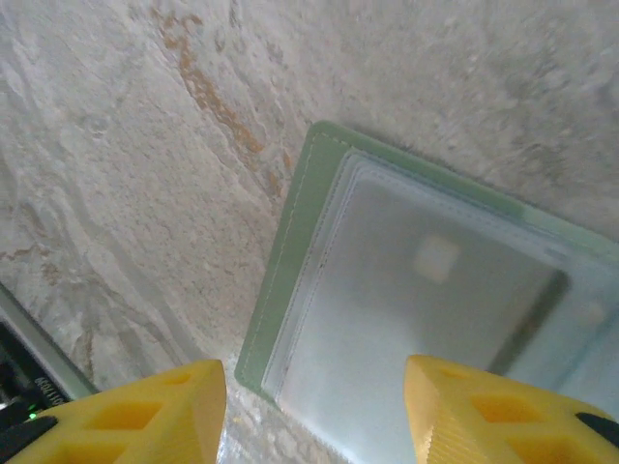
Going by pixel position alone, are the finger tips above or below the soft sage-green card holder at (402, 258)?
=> below
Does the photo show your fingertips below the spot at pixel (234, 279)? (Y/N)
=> Y
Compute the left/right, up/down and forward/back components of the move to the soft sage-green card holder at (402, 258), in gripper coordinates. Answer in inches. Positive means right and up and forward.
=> 0.9, 0.9, 0.8
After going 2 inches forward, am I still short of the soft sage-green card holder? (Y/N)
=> N
